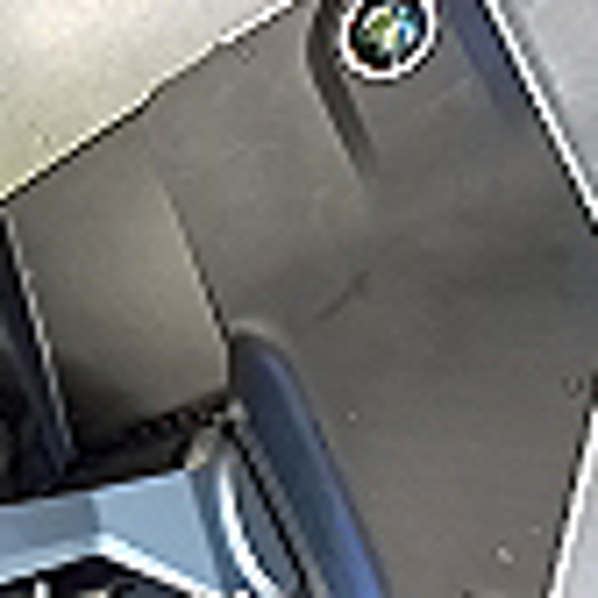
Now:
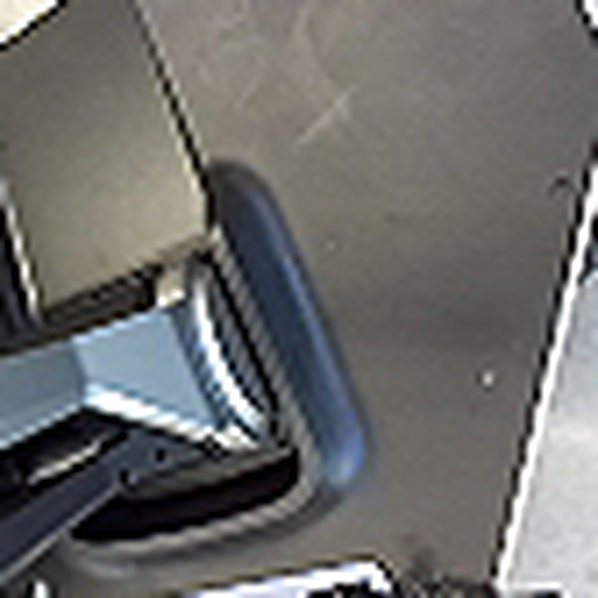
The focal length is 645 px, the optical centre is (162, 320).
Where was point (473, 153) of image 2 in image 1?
[485, 342]
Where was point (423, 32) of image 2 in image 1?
[434, 222]
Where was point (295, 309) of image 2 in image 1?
[318, 480]
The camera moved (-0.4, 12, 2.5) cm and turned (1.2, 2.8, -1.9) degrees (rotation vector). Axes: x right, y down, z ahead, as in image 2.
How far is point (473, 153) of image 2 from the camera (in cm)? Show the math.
Match in image 1: (485, 342)
Lens distortion: small
Corrected for the turn = (485, 342) rotated by (-1.2, -2.8, 1.9) degrees = (446, 365)
Disparity in y = 365 - 153 = 212 px
Pixels from centre = 365 - 320 = 45 px
Depth = (focal length * move down - pixels from centre * move ahead) / disparity = (645 * 12 - 45 * 2.5) / 212 = (7740 - 112.5) / 212 = 7627.5 / 212 = 36.0 cm
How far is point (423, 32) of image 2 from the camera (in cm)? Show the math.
Match in image 1: (434, 222)
Lens distortion: small
Corrected for the turn = (434, 222) rotated by (-1.2, -2.8, 1.9) degrees = (400, 246)
Disparity in y = 246 - 32 = 214 px
Pixels from centre = 246 - 320 = -74 px
Depth = (focal length * move down - pixels from centre * move ahead) / disparity = (645 * 12 - (-74) * 2.5) / 214 = (7740 - (-185)) / 214 = 7925 / 214 = 37.0 cm
